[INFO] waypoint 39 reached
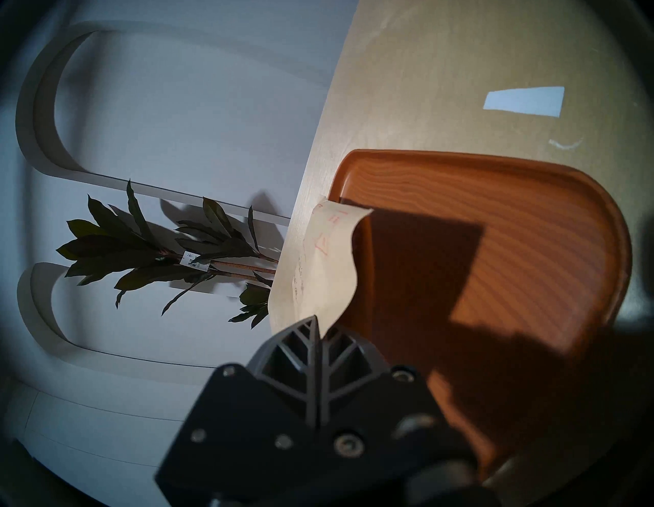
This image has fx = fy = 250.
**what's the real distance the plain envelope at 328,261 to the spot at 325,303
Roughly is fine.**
2 centimeters

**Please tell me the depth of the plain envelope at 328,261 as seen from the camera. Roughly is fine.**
13 centimeters

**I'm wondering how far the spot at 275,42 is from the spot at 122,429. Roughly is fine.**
279 centimeters

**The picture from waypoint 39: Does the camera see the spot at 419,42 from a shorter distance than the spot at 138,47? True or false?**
True

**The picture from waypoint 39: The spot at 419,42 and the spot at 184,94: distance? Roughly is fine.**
141 centimeters

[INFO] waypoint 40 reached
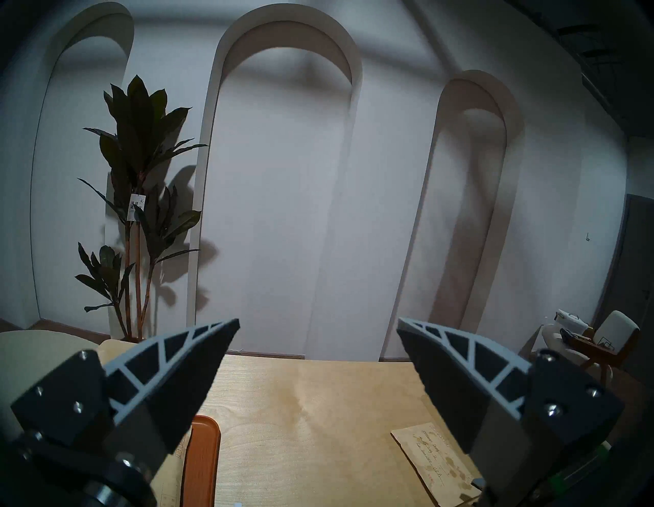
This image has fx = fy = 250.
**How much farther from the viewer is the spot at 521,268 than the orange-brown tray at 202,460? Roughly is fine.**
153 centimeters

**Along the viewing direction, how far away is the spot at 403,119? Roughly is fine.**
140 centimeters

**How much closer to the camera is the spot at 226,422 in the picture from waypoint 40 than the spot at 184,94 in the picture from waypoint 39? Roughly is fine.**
75 centimeters

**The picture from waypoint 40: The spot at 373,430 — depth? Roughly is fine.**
44 centimeters

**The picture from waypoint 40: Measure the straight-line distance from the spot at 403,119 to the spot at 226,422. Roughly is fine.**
161 centimeters

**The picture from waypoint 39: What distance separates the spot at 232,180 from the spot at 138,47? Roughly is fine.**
87 centimeters

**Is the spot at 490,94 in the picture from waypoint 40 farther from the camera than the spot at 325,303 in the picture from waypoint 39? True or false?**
True

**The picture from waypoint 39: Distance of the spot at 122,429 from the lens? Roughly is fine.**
153 centimeters

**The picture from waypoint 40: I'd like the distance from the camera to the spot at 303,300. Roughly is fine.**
172 centimeters

